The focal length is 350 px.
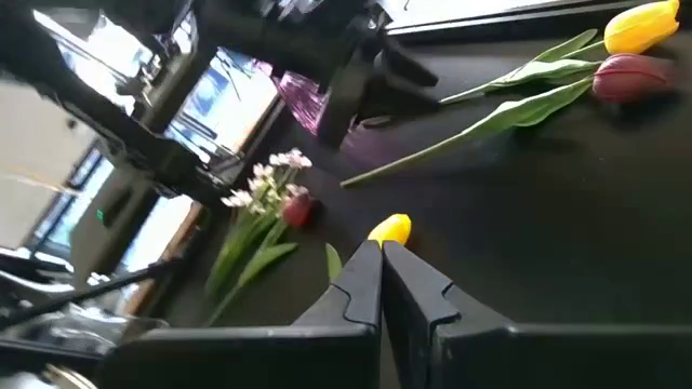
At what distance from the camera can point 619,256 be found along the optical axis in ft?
0.75

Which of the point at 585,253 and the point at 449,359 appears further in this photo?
the point at 585,253

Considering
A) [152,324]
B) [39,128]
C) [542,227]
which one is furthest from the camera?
[39,128]

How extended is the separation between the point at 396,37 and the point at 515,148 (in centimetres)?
30.9

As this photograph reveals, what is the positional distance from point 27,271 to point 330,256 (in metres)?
2.64

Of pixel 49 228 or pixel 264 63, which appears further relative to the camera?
pixel 49 228

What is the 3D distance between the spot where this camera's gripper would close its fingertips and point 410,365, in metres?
0.04

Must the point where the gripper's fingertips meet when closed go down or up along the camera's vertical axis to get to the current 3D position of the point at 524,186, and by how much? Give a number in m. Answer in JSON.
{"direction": "up", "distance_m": 0.025}

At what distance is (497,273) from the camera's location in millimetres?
275

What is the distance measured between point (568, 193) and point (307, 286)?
0.28 metres

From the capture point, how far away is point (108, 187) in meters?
1.13

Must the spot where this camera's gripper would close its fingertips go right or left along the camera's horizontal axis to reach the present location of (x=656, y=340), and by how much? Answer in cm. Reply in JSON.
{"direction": "right", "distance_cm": 2.1}

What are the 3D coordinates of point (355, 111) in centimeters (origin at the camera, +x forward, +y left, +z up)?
(24.0, -0.2, 5.7)

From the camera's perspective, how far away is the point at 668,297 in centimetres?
20.3

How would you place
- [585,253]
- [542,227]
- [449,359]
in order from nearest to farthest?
1. [449,359]
2. [585,253]
3. [542,227]

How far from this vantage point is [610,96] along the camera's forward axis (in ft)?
0.86

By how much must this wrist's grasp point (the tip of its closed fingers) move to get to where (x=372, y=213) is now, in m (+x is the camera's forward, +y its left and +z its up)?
(0.289, -0.012, -0.003)

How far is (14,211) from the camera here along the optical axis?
2392mm

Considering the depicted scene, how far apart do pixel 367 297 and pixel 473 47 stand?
429 mm

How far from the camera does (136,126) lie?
515mm

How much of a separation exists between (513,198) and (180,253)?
1.899 feet

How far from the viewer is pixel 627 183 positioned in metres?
0.24

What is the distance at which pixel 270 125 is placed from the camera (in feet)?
2.20

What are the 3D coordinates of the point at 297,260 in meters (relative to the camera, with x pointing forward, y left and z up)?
(0.447, 0.069, -0.085)

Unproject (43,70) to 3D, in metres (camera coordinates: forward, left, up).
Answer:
(0.400, 0.356, 0.143)

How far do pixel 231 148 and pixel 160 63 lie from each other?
21.54 inches

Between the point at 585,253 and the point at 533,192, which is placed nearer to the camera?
the point at 585,253
